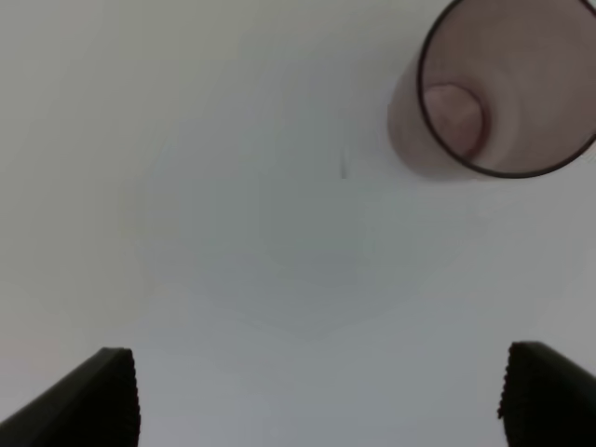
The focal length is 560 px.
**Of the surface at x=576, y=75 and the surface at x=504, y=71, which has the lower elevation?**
surface at x=504, y=71

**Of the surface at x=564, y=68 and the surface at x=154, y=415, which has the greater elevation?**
surface at x=564, y=68

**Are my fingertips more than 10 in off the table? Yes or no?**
no

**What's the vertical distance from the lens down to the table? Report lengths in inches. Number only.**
11.5

